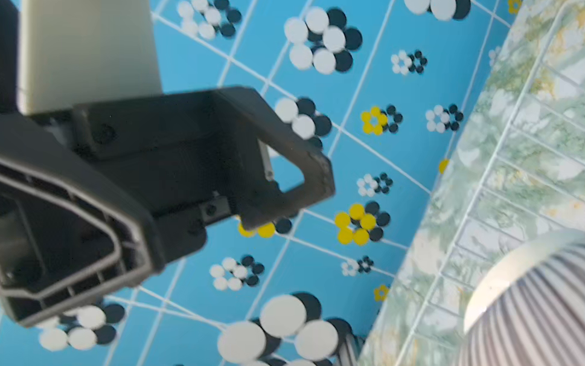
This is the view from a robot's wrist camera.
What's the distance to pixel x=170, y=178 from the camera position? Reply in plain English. Depth: 0.213 m.
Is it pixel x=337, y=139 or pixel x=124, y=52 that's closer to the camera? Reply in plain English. It's pixel x=124, y=52.
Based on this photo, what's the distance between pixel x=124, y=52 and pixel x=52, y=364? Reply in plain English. The distance is about 0.716 m.
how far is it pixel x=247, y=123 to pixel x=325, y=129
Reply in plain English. About 0.517 m.
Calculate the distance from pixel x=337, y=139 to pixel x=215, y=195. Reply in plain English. About 0.497 m apart.
